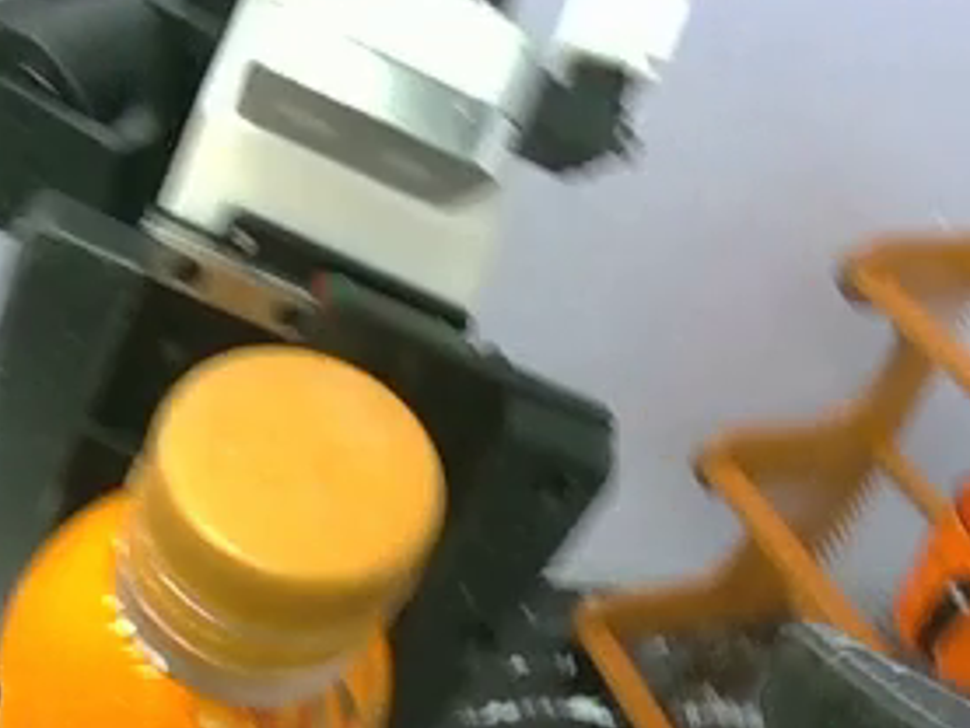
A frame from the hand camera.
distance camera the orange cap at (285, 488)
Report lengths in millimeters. 177 mm.
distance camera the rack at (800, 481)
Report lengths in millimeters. 853 mm.
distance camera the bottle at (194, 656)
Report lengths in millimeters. 188 mm.
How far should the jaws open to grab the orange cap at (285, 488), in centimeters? 3.8 cm.
